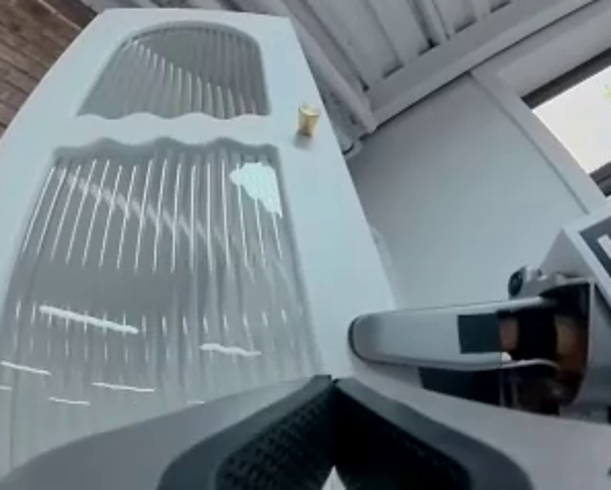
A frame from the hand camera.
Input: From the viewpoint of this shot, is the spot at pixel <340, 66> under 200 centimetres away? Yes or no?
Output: Yes.
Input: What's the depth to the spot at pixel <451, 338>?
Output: 13.1 centimetres.
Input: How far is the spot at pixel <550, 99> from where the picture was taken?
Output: 144.6 centimetres.
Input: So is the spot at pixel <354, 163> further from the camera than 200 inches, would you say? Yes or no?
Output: No.
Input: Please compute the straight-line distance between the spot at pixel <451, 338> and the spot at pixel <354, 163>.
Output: 175.8 centimetres.
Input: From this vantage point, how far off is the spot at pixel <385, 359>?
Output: 14.5 centimetres.
